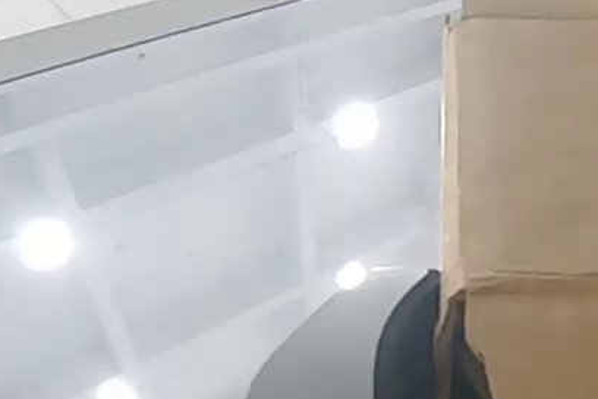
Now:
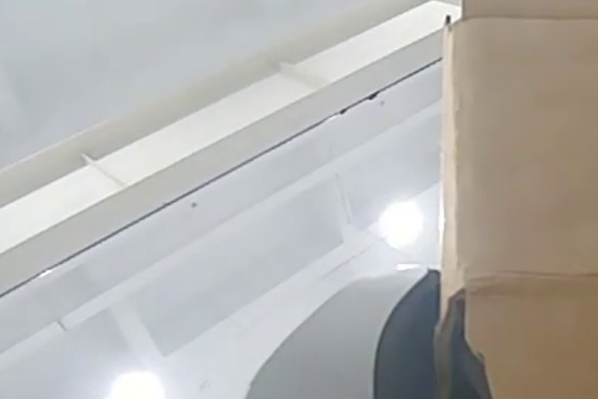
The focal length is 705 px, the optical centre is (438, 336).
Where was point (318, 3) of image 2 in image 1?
out of view
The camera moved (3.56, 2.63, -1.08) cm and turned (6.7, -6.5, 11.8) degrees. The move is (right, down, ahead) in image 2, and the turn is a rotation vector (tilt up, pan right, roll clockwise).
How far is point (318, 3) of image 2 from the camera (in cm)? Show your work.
Match in image 1: out of view, so can't triangulate
Estimated depth ~ 508.8 cm
